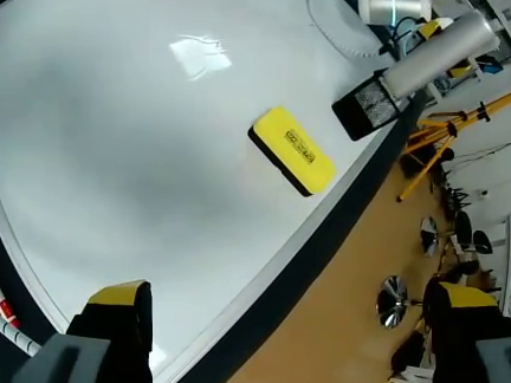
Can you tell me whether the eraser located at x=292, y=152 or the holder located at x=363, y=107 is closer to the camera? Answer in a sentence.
The nearer to the camera, of the eraser located at x=292, y=152 and the holder located at x=363, y=107, is the eraser.
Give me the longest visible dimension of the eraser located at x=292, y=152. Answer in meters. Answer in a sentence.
From one end to the other, the eraser located at x=292, y=152 is roughly 0.112 meters.
